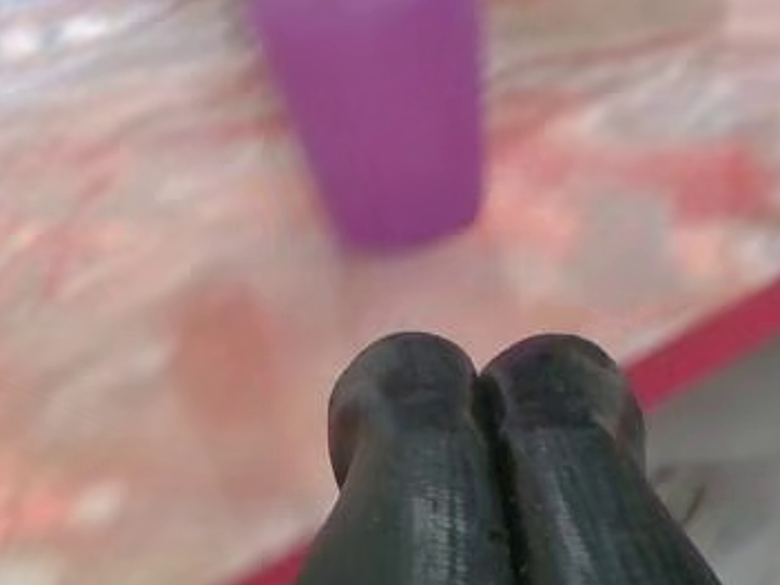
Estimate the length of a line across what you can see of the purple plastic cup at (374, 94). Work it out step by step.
Physical size ~ 6.0 cm
Edge pixels: (280, 94), (481, 94)
Size in pixels = 481 - 280 = 201 px
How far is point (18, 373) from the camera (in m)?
0.272
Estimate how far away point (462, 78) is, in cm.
26.3
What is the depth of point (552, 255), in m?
0.269
